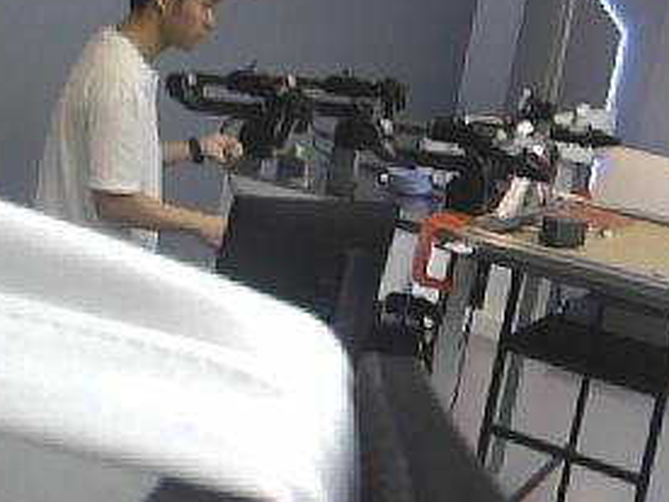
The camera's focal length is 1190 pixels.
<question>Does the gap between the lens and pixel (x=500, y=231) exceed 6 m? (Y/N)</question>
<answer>N</answer>
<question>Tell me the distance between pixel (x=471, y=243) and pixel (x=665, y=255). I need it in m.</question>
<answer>0.47 m</answer>
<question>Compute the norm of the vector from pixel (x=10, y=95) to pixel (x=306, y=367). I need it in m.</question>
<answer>3.12 m</answer>
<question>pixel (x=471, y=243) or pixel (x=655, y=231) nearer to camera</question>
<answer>pixel (x=471, y=243)</answer>
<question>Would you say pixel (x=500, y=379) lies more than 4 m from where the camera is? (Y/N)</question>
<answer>N</answer>
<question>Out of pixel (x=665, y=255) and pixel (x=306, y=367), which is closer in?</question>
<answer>pixel (x=306, y=367)</answer>
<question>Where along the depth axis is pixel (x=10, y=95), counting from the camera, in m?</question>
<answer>3.09 m</answer>
